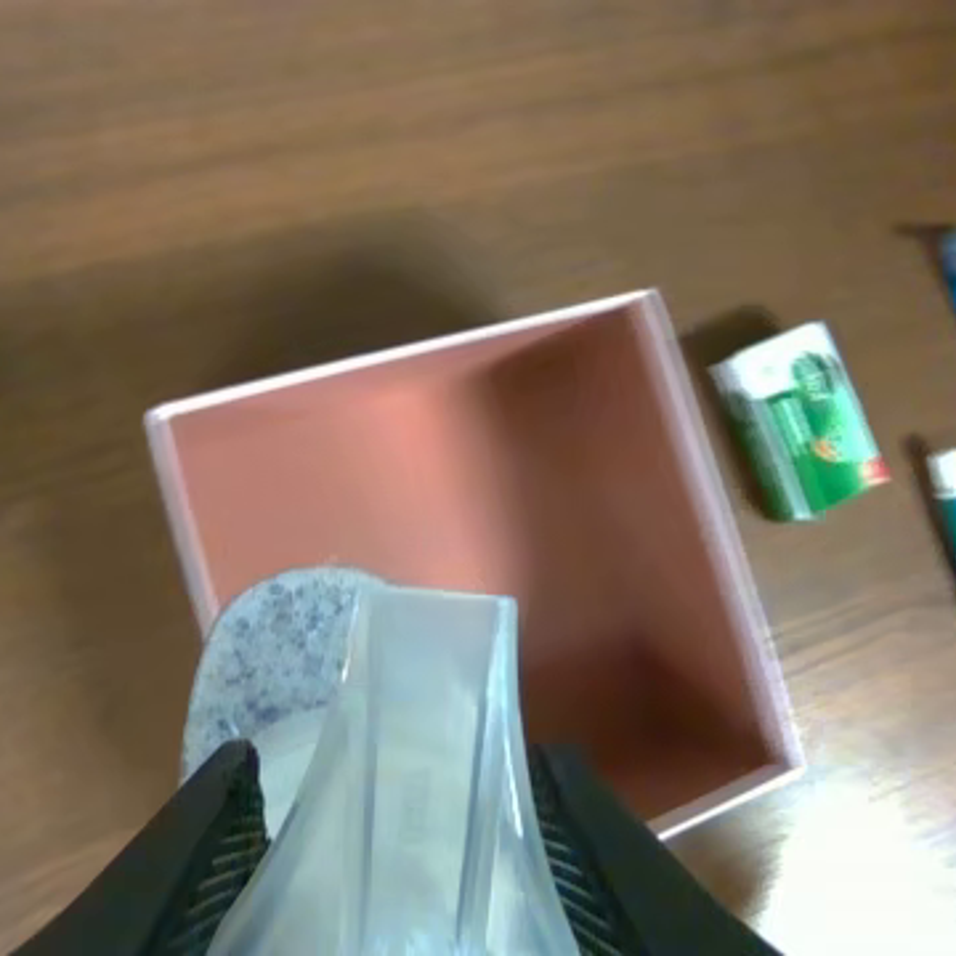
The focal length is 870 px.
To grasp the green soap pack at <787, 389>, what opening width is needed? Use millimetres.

59 mm.

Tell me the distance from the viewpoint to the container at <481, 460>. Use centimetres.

40.5 cm.

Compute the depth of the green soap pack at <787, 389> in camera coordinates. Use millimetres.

417 mm.

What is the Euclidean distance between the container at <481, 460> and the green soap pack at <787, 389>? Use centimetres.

15.4 cm.

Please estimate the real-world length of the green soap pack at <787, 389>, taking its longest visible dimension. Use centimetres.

8.6 cm.

